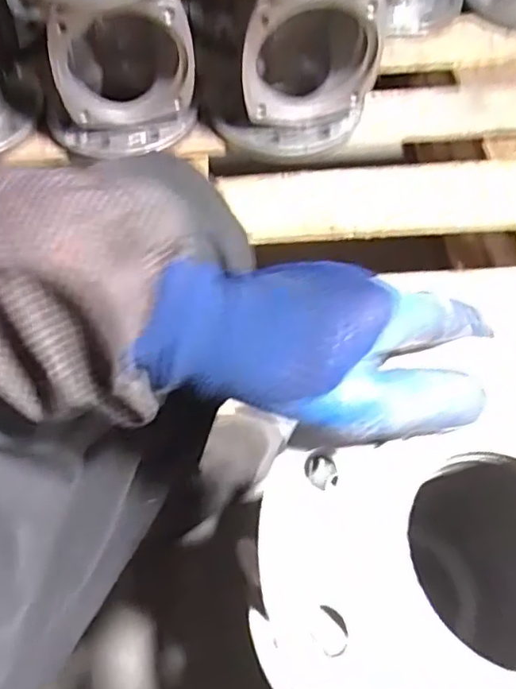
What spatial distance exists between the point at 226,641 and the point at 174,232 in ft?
1.663

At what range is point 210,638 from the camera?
24.13 inches

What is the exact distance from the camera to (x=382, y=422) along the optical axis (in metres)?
0.245

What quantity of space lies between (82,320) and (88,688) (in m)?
0.520

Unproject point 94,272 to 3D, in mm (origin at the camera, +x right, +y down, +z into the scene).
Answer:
(-60, -27, 212)

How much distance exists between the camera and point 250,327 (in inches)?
9.41

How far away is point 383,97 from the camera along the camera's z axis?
0.740 metres

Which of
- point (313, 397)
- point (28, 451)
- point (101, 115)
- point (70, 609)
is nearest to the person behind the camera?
point (313, 397)

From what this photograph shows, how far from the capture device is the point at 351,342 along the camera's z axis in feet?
0.781

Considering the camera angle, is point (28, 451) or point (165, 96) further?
point (165, 96)

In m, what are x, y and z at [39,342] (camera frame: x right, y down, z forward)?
(-0.086, -0.001, 0.228)

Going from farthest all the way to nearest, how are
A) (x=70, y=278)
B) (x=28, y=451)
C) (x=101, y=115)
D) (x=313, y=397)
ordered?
1. (x=101, y=115)
2. (x=28, y=451)
3. (x=313, y=397)
4. (x=70, y=278)

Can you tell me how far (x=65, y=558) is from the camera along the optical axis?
0.337 m

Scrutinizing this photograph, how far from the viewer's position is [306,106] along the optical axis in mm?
684

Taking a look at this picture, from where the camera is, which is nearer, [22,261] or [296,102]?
[22,261]

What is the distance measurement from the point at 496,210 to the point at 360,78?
211 millimetres

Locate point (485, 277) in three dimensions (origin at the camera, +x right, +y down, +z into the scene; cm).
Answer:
(22.0, -6.6, 59.3)

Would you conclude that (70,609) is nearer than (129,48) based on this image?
Yes

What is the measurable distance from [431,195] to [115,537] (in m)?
0.494

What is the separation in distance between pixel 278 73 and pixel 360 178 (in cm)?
21.2

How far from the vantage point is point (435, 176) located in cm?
65.8

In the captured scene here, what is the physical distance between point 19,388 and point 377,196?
51.3 cm

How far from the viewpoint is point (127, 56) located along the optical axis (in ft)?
2.369
